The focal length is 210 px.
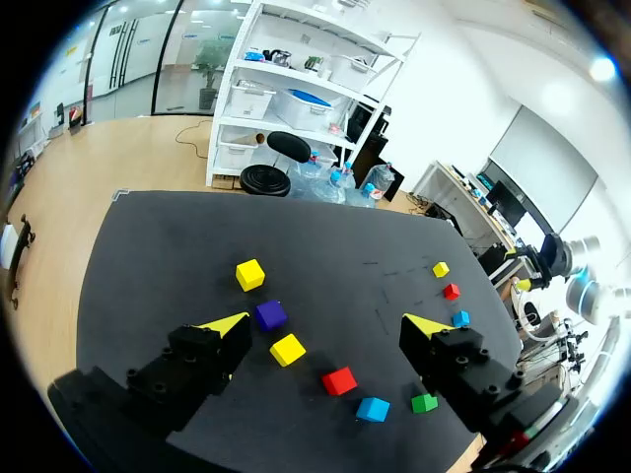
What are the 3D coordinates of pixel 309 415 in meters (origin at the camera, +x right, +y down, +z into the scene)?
(-0.020, 0.220, 0.192)

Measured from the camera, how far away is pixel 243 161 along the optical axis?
4.599ft

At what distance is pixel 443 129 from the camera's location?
7.164 ft

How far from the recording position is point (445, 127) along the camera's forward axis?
2.165 meters

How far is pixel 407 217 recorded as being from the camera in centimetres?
66.3

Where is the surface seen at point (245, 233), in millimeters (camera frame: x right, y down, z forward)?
(-142, -14, 350)

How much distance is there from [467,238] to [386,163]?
6.161 ft

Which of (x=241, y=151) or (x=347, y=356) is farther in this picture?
(x=241, y=151)

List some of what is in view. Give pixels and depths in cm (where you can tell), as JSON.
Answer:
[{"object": "white wall", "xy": [463, 99], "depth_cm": 182.2}, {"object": "bright ceiling light", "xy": [601, 69]}]

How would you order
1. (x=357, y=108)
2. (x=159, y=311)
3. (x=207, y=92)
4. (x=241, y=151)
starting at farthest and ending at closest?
(x=207, y=92), (x=357, y=108), (x=241, y=151), (x=159, y=311)

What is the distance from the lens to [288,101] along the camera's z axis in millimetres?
1240

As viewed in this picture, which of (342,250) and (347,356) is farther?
(342,250)

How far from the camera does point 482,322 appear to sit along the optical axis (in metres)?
0.454

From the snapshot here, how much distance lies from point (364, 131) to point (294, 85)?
0.727m

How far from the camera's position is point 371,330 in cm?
31.9

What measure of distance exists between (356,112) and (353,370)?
2063mm

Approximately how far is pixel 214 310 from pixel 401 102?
2568 millimetres

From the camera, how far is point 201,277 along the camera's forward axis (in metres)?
0.260
